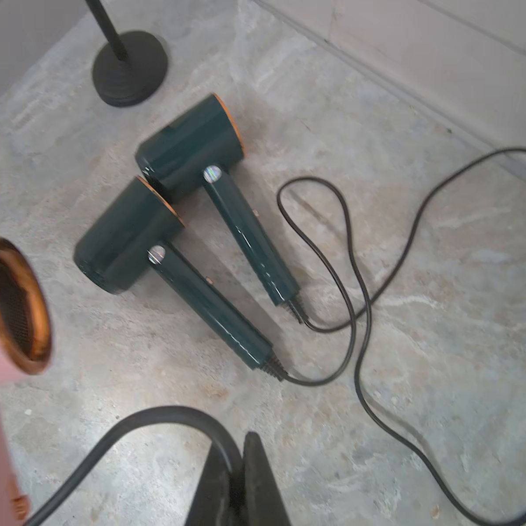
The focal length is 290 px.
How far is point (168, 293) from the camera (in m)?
0.363
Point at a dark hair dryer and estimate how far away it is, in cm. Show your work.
Pixel: (190, 156)
Endpoints: (171, 122), (298, 304)
Size in the image = √((298 - 171)² + (304 - 122)²) = 222 px
Actual size ≈ 23.5 cm
Distance from the camera = focal length · actual size / size in the image = 290 · 23.5 / 222 = 30.7 cm
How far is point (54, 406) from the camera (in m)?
0.356
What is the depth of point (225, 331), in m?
0.310
